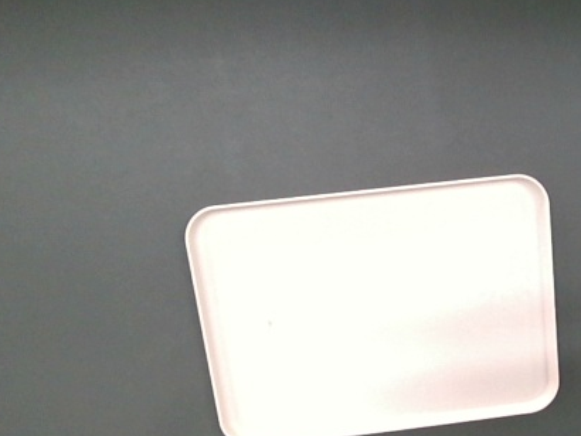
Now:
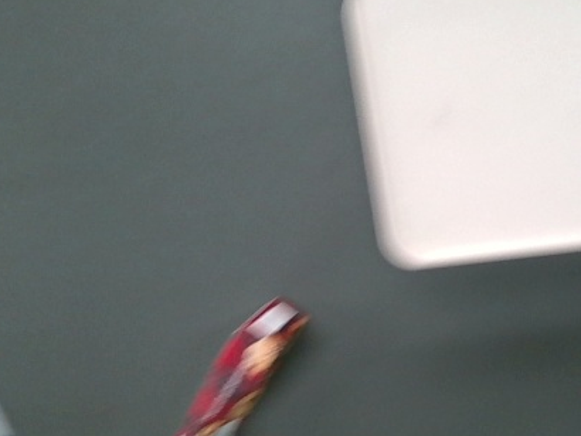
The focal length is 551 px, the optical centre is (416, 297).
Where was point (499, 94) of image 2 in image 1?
[317, 307]
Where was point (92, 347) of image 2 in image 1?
out of view
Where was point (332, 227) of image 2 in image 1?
[174, 412]
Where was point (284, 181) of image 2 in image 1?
[130, 374]
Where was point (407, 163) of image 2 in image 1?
[240, 360]
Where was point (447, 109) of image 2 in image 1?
[273, 318]
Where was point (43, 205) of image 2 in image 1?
out of view
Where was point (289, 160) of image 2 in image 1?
[135, 356]
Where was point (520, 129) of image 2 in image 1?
[336, 335]
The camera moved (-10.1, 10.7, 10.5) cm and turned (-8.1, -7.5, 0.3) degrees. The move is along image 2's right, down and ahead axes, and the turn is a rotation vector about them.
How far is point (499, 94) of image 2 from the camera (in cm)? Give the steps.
Same point in image 1: (317, 307)
Lens distortion: small
Corrected for the turn = (317, 307) rotated by (8.1, 7.5, -0.3) degrees = (390, 229)
Shift in y = 229 − 94 = 135 px
Pixels from centre = 229 − 297 = -68 px
Depth = (focal length × move down − pixels from centre × move ahead) ÷ shift = (551 × 10.7 − (-68) × 10.5) ÷ 135 = (5895.7 − (-714)) ÷ 135 = 6609.7 ÷ 135 = 49.0 cm
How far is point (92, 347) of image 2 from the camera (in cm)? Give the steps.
Same point in image 1: out of view, so can't triangulate
Estimated depth ≈ 58.7 cm
